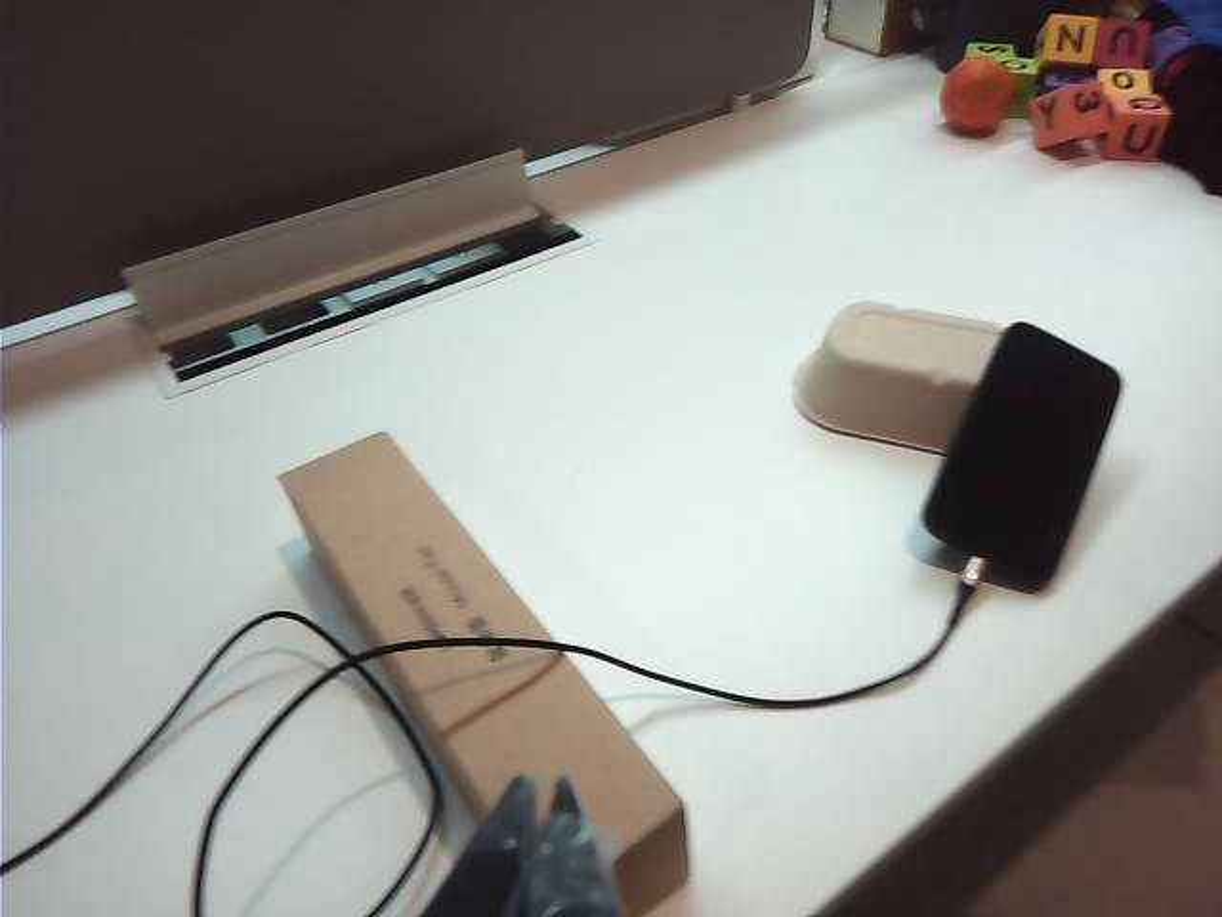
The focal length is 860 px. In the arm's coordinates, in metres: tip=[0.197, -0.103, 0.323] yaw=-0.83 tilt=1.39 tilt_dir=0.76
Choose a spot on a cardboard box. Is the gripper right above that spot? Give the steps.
Cardboard box: pixel (478, 660)
Where the gripper would land: below the picture
Gap right in the picture ≈ -0.078 m
Gap up in the picture ≈ 0.198 m
Picture right, in the arm's axes = (cos(yaw), sin(yaw)) = (cos(-0.83), sin(-0.83)) = (0.675, -0.738)
Picture up, in the arm's axes = (-sin(yaw), cos(yaw)) = (0.738, 0.675)
Move = gap right × picture right + gap up × picture up = -0.078 × (0.675, -0.738) + 0.198 × (0.738, 0.675) = (0.093, 0.191) m
New position = tip + move = (0.197, -0.103) + (0.093, 0.191) = (0.290, 0.088) m
Length of the move = √(0.093² + 0.191²) = 0.212 m
Lined up (within 0.02 m)? 0.212 ≥ 0.02, so no
